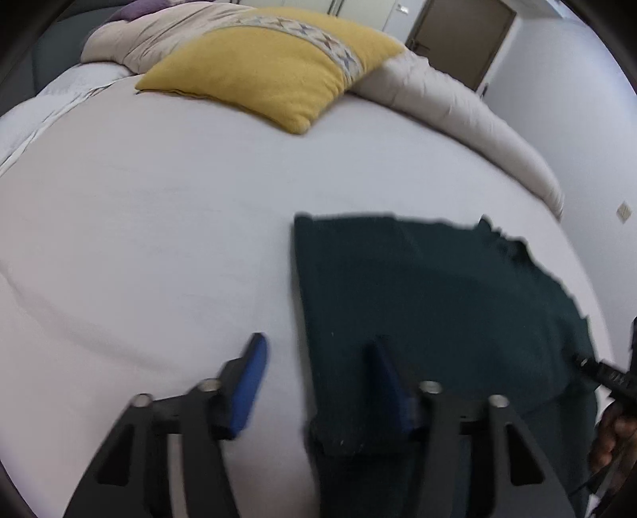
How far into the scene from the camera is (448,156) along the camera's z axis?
387 millimetres

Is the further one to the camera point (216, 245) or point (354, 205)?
point (354, 205)

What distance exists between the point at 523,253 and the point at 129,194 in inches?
17.44

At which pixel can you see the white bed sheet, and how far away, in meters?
(139, 239), 0.128 meters

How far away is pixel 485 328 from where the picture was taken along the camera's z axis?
0.501 feet

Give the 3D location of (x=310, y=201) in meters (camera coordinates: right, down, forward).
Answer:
(-0.007, -0.060, 0.190)

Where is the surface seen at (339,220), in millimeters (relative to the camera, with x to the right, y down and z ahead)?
(15, -40, 174)

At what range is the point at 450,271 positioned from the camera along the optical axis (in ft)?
0.577

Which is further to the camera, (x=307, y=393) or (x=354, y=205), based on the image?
(x=354, y=205)

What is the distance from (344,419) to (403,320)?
69mm

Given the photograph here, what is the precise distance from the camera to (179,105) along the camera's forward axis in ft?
0.833

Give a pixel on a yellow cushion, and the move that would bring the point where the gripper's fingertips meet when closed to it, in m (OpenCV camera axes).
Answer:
(271, 68), offset (-0.065, -0.319, 0.109)

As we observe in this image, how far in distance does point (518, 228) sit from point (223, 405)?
1.570ft

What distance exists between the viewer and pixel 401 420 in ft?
0.224

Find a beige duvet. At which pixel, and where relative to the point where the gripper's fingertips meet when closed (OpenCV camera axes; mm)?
(458, 116), offset (342, -426, 301)

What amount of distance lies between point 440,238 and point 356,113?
0.313 metres

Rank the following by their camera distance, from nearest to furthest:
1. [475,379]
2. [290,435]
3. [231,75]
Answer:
[290,435] → [475,379] → [231,75]

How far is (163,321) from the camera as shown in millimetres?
107

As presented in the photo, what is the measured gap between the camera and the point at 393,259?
0.539ft

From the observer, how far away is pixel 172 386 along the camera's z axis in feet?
0.301
